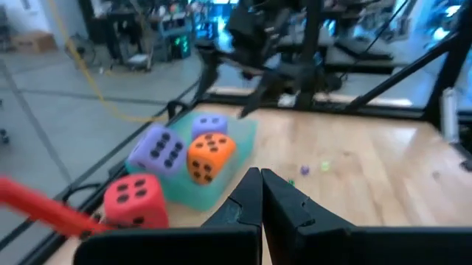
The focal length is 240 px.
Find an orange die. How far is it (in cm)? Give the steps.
Position in the image: (212, 148)
Edge pixels: (191, 175), (224, 134)
Size in the image = √((224 - 191)² + (175 - 134)²) = 53 px
Physical size ≈ 10.2 cm
Distance = focal length · physical size / size in the image = 240 · 10.2 / 53 = 46.2 cm
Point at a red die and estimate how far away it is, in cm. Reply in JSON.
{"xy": [133, 197], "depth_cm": 32.1}
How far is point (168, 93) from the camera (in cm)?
318.8
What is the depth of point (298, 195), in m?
0.08
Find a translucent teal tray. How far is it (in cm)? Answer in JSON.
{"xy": [199, 196], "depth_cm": 40.2}
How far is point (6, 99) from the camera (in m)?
3.08
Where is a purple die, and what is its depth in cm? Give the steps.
Position in the image: (158, 154)
Edge pixels: (140, 140), (179, 167)
Size in the image = √((179 - 140)² + (167 - 140)²) = 47 px
Physical size ≈ 8.3 cm
Distance = focal length · physical size / size in the image = 240 · 8.3 / 47 = 42.4 cm
